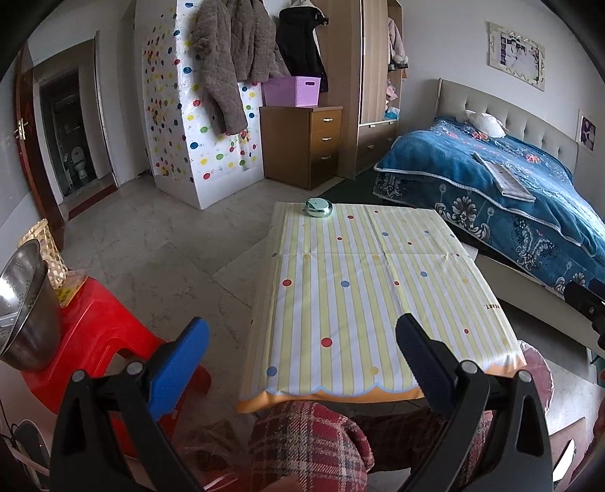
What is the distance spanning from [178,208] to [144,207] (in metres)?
0.387

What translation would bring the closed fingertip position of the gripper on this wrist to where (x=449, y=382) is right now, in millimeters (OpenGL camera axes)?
(50, -8, 72)

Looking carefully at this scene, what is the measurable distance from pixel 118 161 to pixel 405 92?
3322 mm

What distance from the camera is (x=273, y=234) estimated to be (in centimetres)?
51.3

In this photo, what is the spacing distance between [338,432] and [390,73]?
9.176 ft

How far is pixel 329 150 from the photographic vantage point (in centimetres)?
153.7

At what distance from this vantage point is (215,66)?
2.845 ft

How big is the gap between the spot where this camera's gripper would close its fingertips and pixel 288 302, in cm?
22.7

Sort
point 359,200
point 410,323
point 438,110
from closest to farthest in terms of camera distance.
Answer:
point 410,323
point 359,200
point 438,110

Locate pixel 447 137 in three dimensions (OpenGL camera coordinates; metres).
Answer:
(0.671, 0.545, -0.818)

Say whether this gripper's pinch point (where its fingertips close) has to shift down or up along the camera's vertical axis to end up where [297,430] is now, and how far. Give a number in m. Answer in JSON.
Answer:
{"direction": "down", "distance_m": 0.161}

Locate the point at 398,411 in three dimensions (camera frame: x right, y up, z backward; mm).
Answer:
(288, -466, -538)

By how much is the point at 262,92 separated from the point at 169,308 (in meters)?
1.483

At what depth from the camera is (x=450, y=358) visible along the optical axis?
0.069m

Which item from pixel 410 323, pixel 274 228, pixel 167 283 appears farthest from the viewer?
pixel 167 283

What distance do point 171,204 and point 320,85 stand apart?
55.46 inches

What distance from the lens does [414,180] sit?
0.674m

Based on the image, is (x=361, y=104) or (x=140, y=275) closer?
(x=140, y=275)

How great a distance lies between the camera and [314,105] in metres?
1.365

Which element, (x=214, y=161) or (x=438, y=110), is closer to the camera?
(x=214, y=161)

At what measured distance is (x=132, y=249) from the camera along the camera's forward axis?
1.135 m

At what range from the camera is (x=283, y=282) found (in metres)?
0.387

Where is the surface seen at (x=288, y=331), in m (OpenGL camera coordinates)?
(-0.018, -0.106, -0.314)

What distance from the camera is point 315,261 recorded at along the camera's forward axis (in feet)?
1.400

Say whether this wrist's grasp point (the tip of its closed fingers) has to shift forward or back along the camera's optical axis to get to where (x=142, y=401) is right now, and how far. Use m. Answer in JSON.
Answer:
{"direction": "back", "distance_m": 0.083}

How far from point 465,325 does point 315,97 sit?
1.587m

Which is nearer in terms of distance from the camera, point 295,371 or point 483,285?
point 295,371
